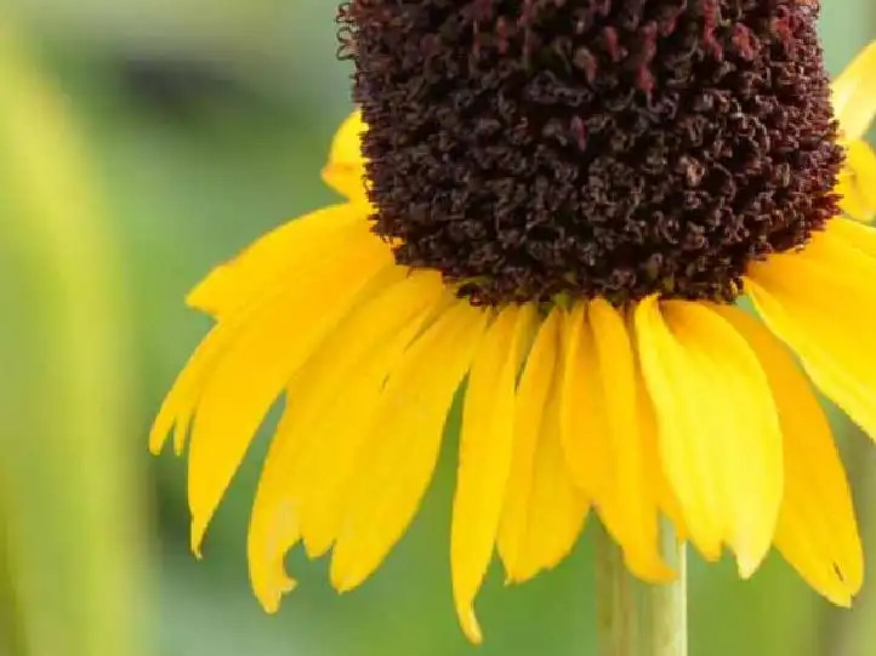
Give the depth of the yellow flower at (609, 389) relative to the camera. Give it in inches. No need to be exact. Don't use digits.
Answer:
Seven inches.
Give the depth of the drooping yellow petal at (485, 455) relative to the camera. Give it in inches. No need to be exact. Don't use digits.
Answer:
Seven inches.
